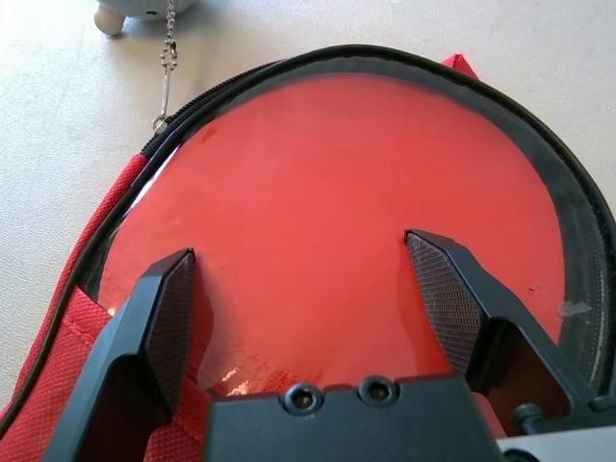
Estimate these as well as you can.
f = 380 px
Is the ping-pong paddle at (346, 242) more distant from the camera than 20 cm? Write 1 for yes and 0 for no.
0

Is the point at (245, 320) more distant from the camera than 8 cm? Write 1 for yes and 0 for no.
1

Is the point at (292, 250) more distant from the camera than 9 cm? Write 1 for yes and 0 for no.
1

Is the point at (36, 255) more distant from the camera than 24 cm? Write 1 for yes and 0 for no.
0

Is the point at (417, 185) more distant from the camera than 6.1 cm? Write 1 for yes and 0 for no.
1

